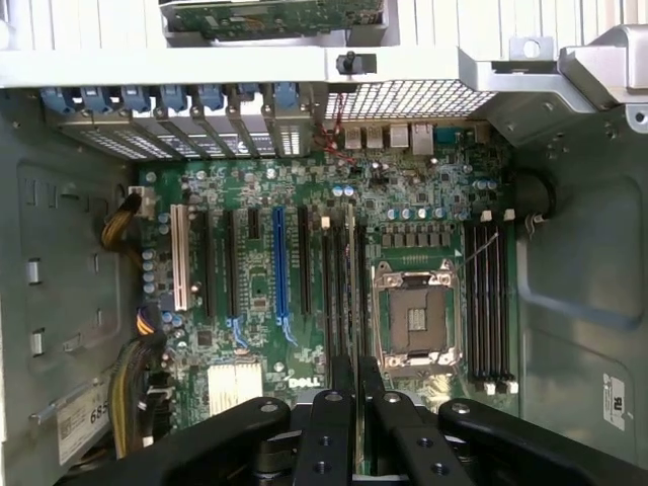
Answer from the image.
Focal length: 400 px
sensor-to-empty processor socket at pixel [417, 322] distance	13.6 inches
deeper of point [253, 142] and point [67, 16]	point [67, 16]
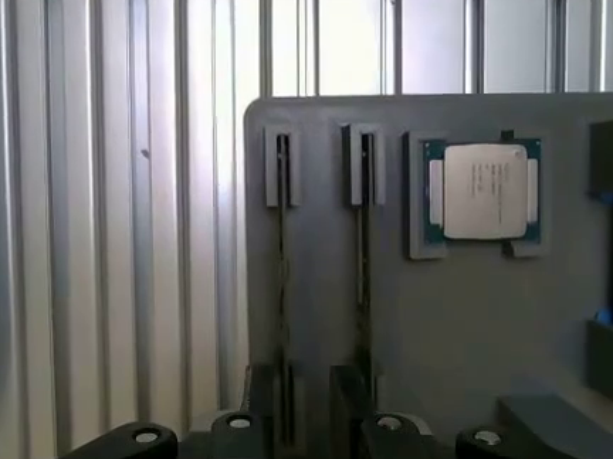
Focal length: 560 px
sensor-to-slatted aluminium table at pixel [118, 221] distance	10.4 inches
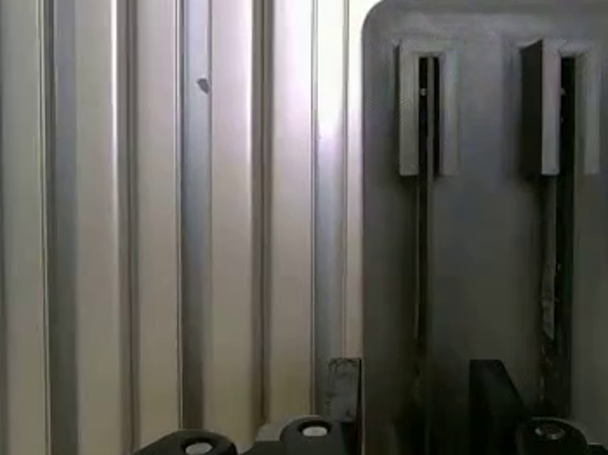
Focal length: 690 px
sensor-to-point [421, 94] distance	6.8 inches
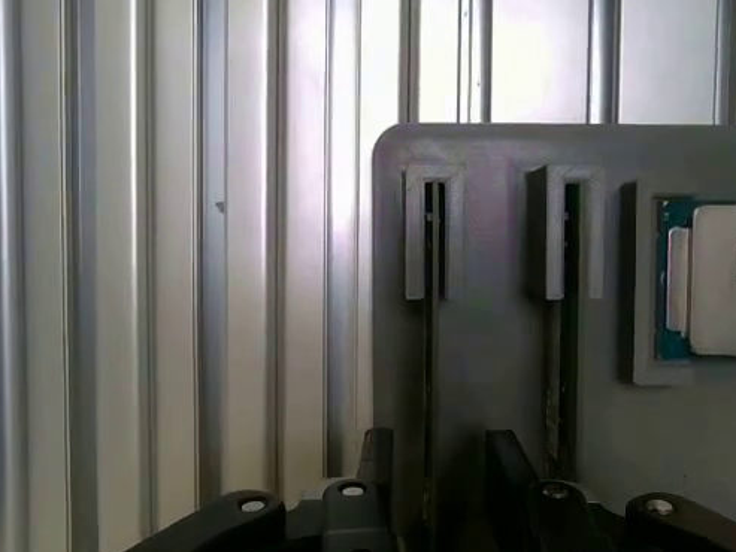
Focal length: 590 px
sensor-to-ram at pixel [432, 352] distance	6.6 inches
